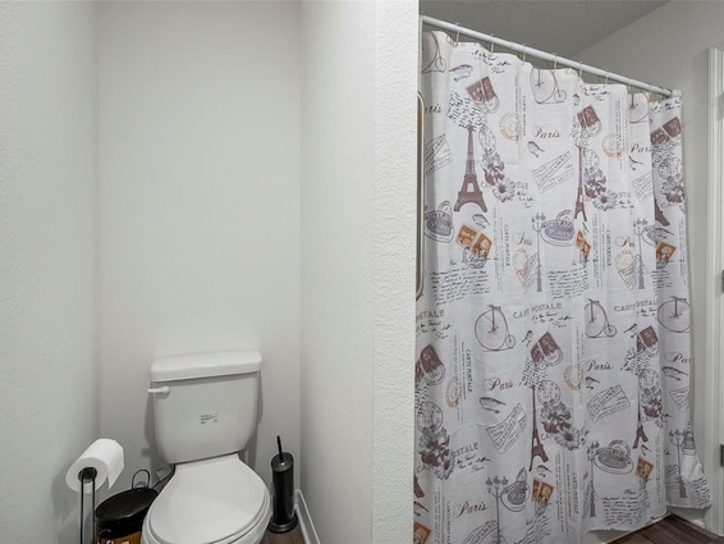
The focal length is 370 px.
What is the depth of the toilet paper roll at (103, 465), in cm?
109.5
